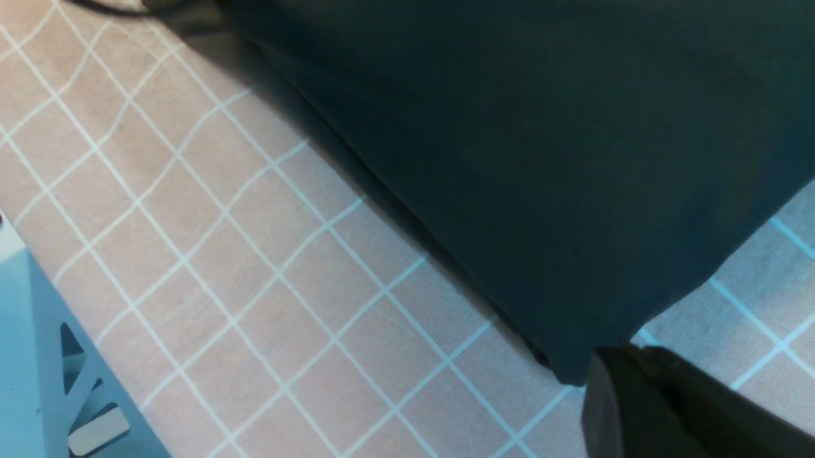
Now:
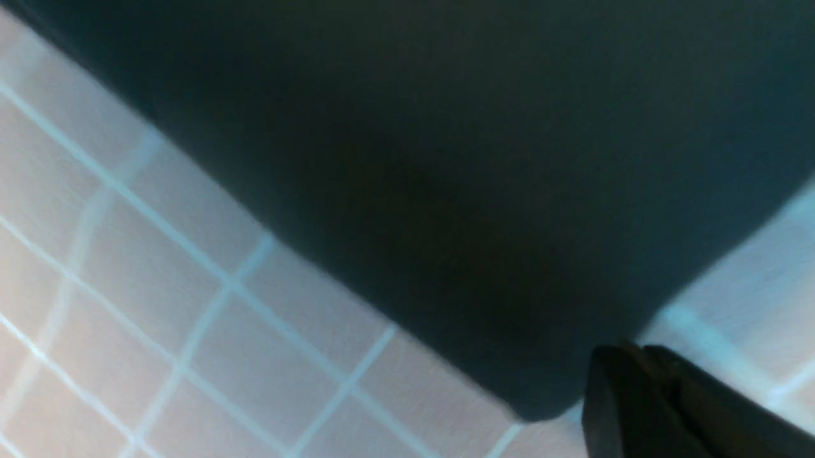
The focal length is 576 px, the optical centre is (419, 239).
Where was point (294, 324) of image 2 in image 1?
[418, 315]
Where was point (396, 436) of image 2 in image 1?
[473, 401]
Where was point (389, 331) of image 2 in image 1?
[480, 327]
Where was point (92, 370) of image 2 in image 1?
[270, 334]
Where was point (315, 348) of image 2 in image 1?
[429, 334]
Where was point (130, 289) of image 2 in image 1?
[314, 281]
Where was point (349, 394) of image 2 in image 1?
[445, 368]
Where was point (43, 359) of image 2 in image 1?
[237, 322]
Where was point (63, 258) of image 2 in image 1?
[275, 256]
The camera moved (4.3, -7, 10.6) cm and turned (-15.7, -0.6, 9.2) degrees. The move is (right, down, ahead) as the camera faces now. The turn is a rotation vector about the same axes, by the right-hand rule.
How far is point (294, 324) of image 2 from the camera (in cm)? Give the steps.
Same point in image 1: (418, 315)
Lens distortion: small
With the camera's turn undone = (418, 315) rotated by (15.7, 0.6, -9.2) degrees = (423, 156)
Disparity in y = 156 - 324 = -168 px
Pixels from centre = 156 - 239 = -83 px
Depth = (focal length * move down - pixels from centre * move ahead) / disparity = (576 * (-7) - (-83) * 10.6) / (-168) = (-4032 - (-879.8)) / (-168) = -3152.2 / (-168) = 18.8 cm
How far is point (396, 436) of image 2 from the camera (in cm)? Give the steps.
Same point in image 1: (473, 401)
Lens distortion: small
With the camera's turn undone = (473, 401) rotated by (15.7, 0.6, -9.2) degrees = (489, 229)
Disparity in y = 229 - 436 = -207 px
Pixels from centre = 229 - 239 = -10 px
Depth = (focal length * move down - pixels from centre * move ahead) / disparity = (576 * (-7) - (-10) * 10.6) / (-207) = (-4032 - (-106)) / (-207) = -3926 / (-207) = 19.0 cm
